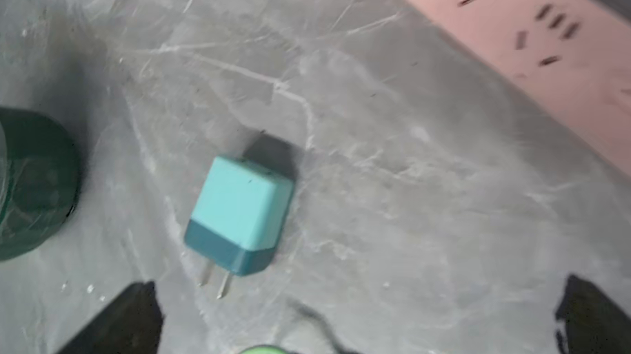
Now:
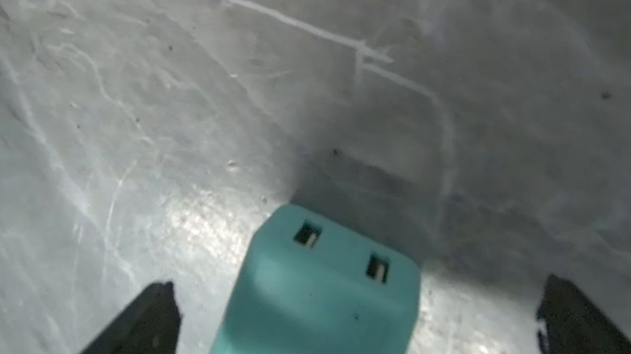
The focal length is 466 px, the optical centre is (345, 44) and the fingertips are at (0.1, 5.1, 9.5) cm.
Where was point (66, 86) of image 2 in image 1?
[153, 111]
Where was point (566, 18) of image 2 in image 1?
[357, 62]
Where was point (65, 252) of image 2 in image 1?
[141, 194]
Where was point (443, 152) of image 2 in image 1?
[307, 128]
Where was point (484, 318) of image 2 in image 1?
[324, 210]
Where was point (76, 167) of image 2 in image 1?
[152, 149]
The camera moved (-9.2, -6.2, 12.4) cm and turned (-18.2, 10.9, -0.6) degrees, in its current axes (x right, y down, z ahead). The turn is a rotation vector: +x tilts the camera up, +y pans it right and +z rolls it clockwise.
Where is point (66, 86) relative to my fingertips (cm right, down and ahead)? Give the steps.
In image 1: (153, 111)
Lens distortion: small
Without the rotation = (153, 111) rotated by (18.2, -10.9, 0.6) degrees = (37, -42)
Shift in y = -42 - 86 = -128 px
Pixels from centre = -42 - 44 = -86 px
Depth = (focal length * move down - pixels from centre * move ahead) / shift = (466 * (-6.2) - (-86) * 12.4) / (-128) = (-2889.2 - (-1066.4)) / (-128) = -1822.8 / (-128) = 14.2 cm
Right of the camera = (x - centre x) * depth / focal length = (66 - 345) * 14.2 / 466 = -8.5 cm
Down from the camera = (y - centre y) * depth / focal length = (86 - 44) * 14.2 / 466 = 1.3 cm
Offset = (right, down, depth) - fingertips = (-8.5, 1.3, 14.2) - (0.1, 5.1, 9.5) = (-8.6, -3.8, 4.7) cm
Would closing now pinch that exact spot? no
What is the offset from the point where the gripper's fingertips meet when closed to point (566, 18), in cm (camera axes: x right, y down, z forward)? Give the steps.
In image 1: (357, 62)
Lens distortion: small
Without the rotation = (357, 62) rotated by (18.2, -10.9, 0.6) degrees = (266, -91)
Shift in x = 266 - 566 = -300 px
Pixels from centre = 266 - 345 = -79 px
Depth = (focal length * move right - pixels from centre * move ahead) / shift = (466 * (-9.2) - (-79) * 12.4) / (-300) = (-4287.2 - (-979.6)) / (-300) = -3307.6 / (-300) = 11.0 cm
Right of the camera = (x - centre x) * depth / focal length = (566 - 345) * 11.0 / 466 = 5.2 cm
Down from the camera = (y - centre y) * depth / focal length = (18 - 44) * 11.0 / 466 = -0.6 cm
Offset = (right, down, depth) - fingertips = (5.2, -0.6, 11.0) - (0.1, 5.1, 9.5) = (5.1, -5.7, 1.5) cm
Would closing now pinch that exact spot? no
